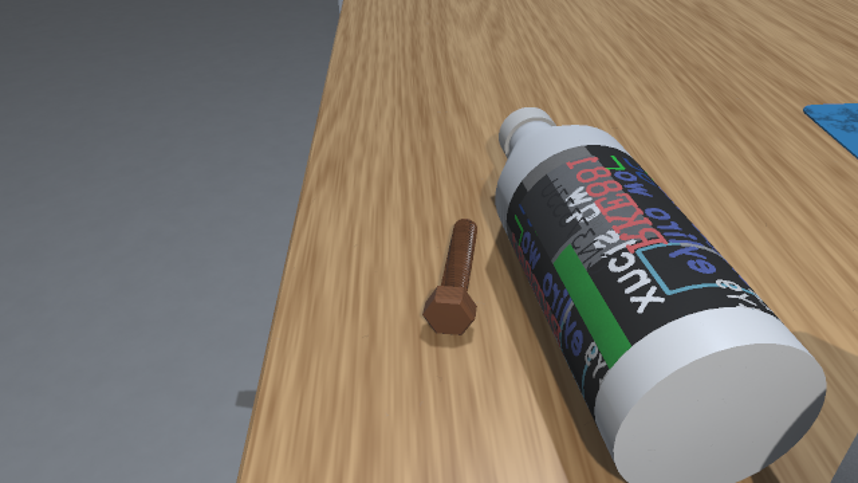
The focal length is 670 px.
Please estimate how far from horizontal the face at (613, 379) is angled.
~67°
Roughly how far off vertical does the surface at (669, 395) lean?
~0°
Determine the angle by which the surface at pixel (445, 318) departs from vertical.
~0°
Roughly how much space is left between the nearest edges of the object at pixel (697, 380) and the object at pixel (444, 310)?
~13 mm
